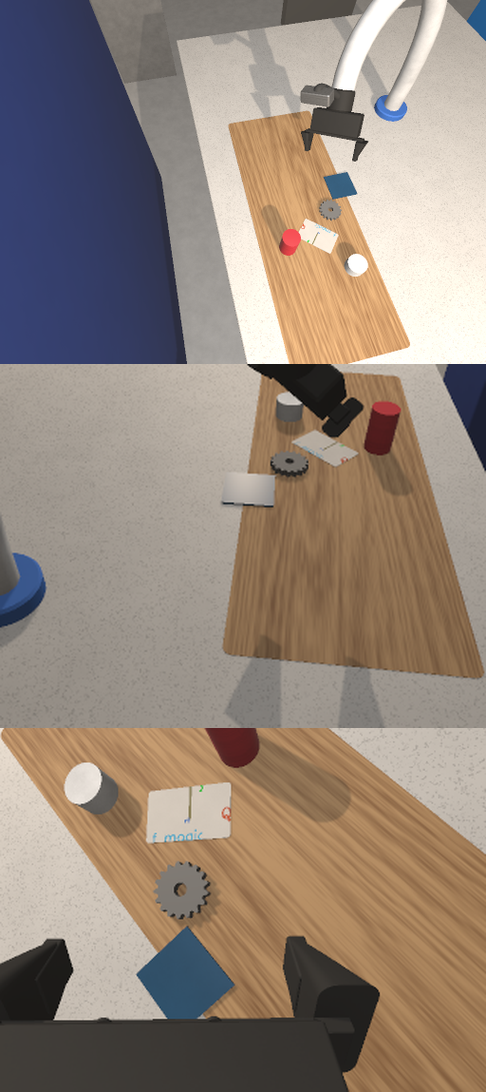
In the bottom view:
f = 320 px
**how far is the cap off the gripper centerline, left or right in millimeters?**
Left: 103 millimetres.

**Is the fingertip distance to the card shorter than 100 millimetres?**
No.

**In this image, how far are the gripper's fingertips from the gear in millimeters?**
145 millimetres.

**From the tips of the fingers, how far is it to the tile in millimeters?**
149 millimetres.

